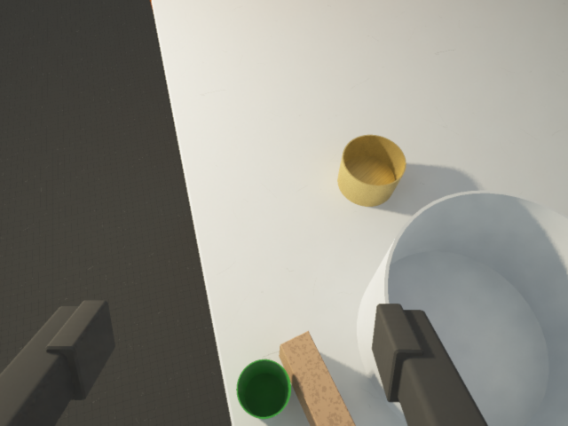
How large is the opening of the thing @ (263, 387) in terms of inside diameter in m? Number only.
0.039
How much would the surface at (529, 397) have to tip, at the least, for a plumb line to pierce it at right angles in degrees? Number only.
0
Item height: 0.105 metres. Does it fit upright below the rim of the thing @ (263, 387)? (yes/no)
No.
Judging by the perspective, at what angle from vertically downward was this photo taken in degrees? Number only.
29
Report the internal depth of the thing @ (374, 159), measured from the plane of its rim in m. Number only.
0.036
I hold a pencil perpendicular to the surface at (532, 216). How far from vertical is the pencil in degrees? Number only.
89
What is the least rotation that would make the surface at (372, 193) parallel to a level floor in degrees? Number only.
88
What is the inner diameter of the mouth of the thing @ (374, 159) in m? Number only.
0.065
